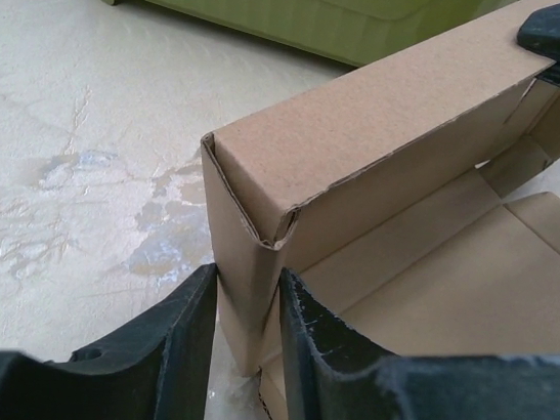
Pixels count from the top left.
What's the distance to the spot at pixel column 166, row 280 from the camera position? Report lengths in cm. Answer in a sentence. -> The distance from the camera to the spot at pixel column 166, row 280 is 20.5 centimetres.
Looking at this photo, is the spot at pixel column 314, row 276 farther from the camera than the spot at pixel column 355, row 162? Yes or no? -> Yes.
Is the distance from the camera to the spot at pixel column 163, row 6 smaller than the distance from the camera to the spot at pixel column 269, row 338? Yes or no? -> No.
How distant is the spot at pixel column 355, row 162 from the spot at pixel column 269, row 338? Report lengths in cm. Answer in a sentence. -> The direct distance between the spot at pixel column 269, row 338 and the spot at pixel column 355, row 162 works out to 9.4 centimetres.
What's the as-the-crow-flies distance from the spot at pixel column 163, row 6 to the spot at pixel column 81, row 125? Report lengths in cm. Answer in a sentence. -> From the spot at pixel column 163, row 6 to the spot at pixel column 81, row 125 it is 14.8 centimetres.
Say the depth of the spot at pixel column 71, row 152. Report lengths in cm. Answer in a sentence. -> In camera coordinates, the spot at pixel column 71, row 152 has a depth of 24.0 centimetres.
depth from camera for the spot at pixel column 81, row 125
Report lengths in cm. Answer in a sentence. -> The depth of the spot at pixel column 81, row 125 is 25.2 centimetres.
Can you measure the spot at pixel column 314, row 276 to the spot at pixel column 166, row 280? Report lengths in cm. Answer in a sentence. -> The distance from the spot at pixel column 314, row 276 to the spot at pixel column 166, row 280 is 7.8 centimetres.
